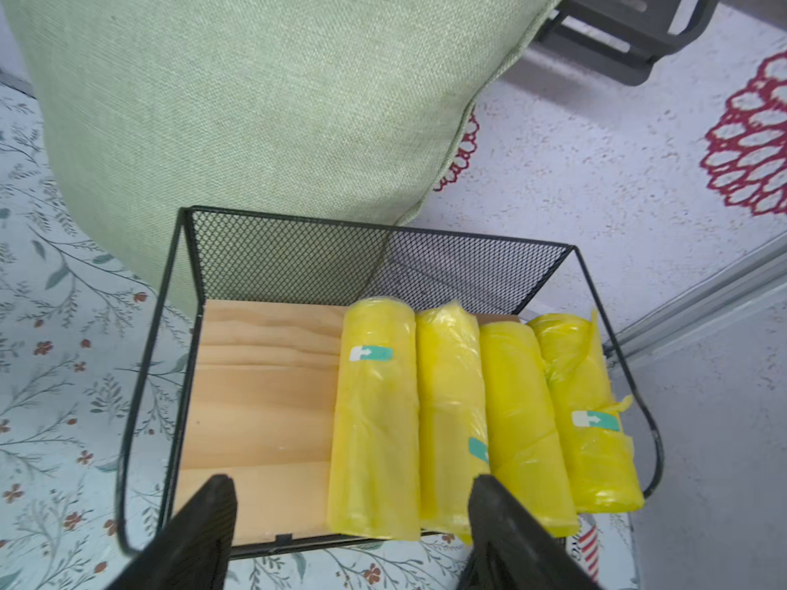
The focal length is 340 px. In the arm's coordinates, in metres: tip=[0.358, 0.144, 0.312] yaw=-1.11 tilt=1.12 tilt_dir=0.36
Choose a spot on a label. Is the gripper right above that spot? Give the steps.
Label: pixel (363, 352)
Where the gripper would land: (304, 538)
Error right in the picture: about 0.025 m
Error up in the picture: about 0.094 m
Picture right, in the arm's axes = (cos(yaw), sin(yaw)) = (cos(-1.11), sin(-1.11)) = (0.445, -0.896)
Picture up, in the arm's axes = (-sin(yaw), cos(yaw)) = (0.896, 0.445)
Move = error right * picture right + error up * picture up = 0.025 * (0.445, -0.896) + 0.094 * (0.896, 0.445) = (0.095, 0.019) m
Goal = tip + move = (0.358, 0.144) + (0.095, 0.019) = (0.453, 0.163) m
Length of the move = sqrt(0.095^2 + 0.019^2) = 0.097 m
Lined up (within 0.02 m)? 0.097 >= 0.02, so no
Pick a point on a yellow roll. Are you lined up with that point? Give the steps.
Yellow roll: pixel (374, 480)
Where the gripper would land: (304, 538)
Error right in the picture: about 0.030 m
Error up in the picture: about 0.022 m
Picture right, in the arm's axes = (cos(yaw), sin(yaw)) = (cos(-1.11), sin(-1.11)) = (0.445, -0.896)
Picture up, in the arm's axes = (-sin(yaw), cos(yaw)) = (0.896, 0.445)
Move = error right * picture right + error up * picture up = 0.030 * (0.445, -0.896) + 0.022 * (0.896, 0.445) = (0.033, -0.017) m
Goal = tip + move = (0.358, 0.144) + (0.033, -0.017) = (0.391, 0.127) m
Length of the move = sqrt(0.033^2 + (-0.017)^2) = 0.037 m
Lined up (within 0.02 m)? 0.037 >= 0.02, so no
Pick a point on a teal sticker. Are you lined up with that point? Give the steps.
Teal sticker: pixel (585, 418)
Where the gripper would land: (304, 538)
Error right in the picture: about 0.180 m
Error up in the picture: about 0.065 m
Picture right, in the arm's axes = (cos(yaw), sin(yaw)) = (cos(-1.11), sin(-1.11)) = (0.445, -0.896)
Picture up, in the arm's axes = (-sin(yaw), cos(yaw)) = (0.896, 0.445)
Move = error right * picture right + error up * picture up = 0.180 * (0.445, -0.896) + 0.065 * (0.896, 0.445) = (0.138, -0.132) m
Goal = tip + move = (0.358, 0.144) + (0.138, -0.132) = (0.496, 0.012) m
Length of the move = sqrt(0.138^2 + (-0.132)^2) = 0.191 m
Lined up (within 0.02 m)? 0.191 >= 0.02, so no
